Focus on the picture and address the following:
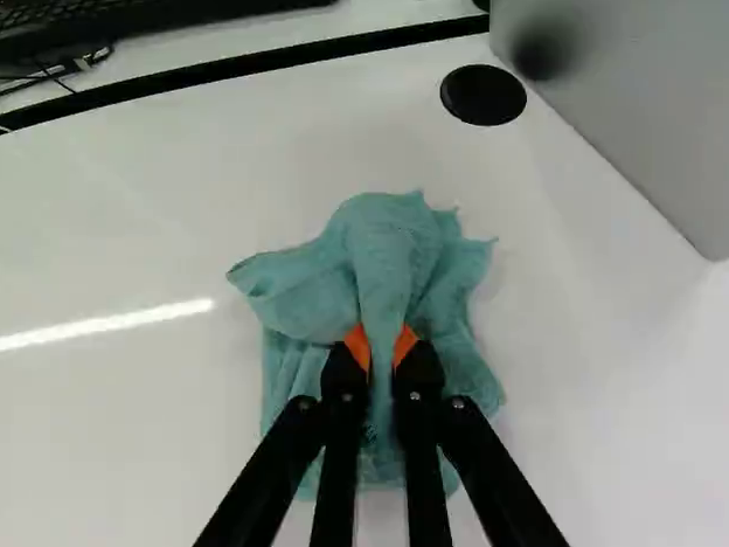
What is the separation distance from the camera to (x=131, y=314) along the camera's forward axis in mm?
223

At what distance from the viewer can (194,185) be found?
268mm

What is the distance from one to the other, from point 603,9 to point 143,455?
445 mm

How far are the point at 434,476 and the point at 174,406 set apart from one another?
189 mm

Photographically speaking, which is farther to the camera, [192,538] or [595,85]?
[595,85]

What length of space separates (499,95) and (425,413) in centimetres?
32.3

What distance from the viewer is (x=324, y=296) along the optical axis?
0.172m

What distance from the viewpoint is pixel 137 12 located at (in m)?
0.329

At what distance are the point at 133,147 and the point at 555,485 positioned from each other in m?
0.453

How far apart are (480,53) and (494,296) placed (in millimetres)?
289

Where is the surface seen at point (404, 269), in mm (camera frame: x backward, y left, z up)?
(-157, -23, 2)

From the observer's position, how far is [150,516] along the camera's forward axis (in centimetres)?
17.0

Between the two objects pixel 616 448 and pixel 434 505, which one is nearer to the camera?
pixel 434 505

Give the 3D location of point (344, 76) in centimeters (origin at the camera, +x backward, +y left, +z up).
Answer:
(-31.3, 2.2, 21.5)

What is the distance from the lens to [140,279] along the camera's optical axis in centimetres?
23.4

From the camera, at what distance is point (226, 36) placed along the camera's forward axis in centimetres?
34.1

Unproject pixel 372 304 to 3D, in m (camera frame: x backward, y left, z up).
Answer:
(-0.144, -0.004, -0.016)

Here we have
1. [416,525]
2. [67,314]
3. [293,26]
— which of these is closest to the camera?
[416,525]

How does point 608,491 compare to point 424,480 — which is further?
point 608,491

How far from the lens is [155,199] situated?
0.264 meters

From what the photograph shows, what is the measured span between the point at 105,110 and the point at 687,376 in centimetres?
58.4

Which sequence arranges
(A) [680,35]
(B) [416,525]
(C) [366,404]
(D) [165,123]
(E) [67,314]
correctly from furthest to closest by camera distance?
(D) [165,123], (E) [67,314], (A) [680,35], (C) [366,404], (B) [416,525]

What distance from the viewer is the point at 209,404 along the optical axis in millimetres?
194
